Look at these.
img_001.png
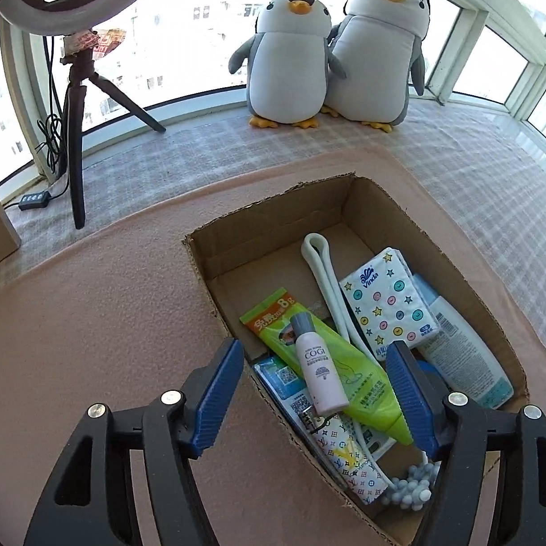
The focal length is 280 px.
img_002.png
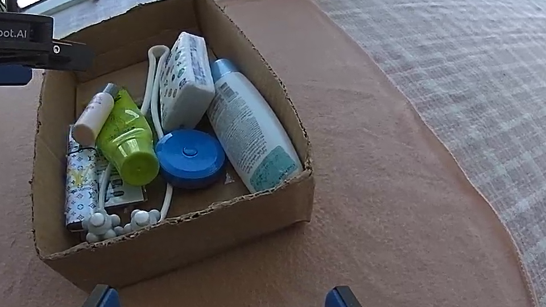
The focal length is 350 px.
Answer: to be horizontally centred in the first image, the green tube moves left.
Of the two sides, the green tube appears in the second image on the left.
